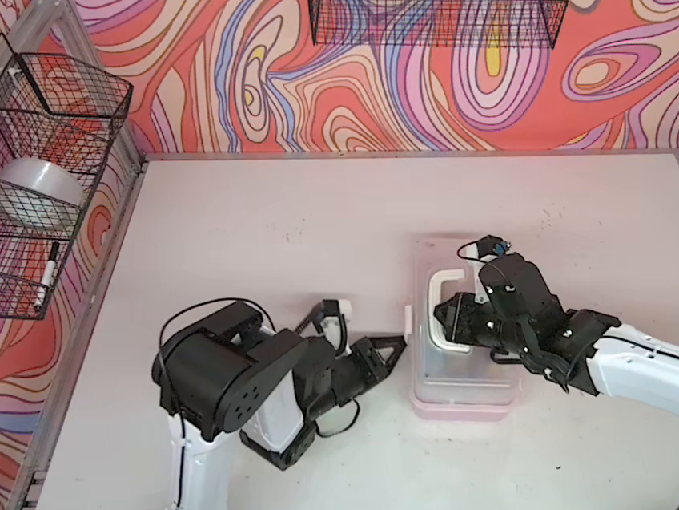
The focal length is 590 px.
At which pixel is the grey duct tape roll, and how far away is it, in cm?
(50, 179), 75.1 cm
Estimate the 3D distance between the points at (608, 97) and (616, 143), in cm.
14.4
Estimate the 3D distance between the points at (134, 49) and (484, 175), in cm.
72.7
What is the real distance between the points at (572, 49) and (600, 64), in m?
0.07
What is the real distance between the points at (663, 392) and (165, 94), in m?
1.01
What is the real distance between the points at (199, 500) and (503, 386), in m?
0.41
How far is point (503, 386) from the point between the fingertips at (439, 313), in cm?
13.6
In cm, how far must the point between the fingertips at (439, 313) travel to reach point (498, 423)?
18.9
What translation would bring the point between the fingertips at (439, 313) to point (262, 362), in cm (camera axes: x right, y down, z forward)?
-19.2, -0.7, -31.1
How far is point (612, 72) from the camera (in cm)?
114.7
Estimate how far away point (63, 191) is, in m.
0.75
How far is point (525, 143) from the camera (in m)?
1.26
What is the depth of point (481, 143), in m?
1.27
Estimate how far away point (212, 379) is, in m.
0.53
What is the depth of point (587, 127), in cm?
124.5
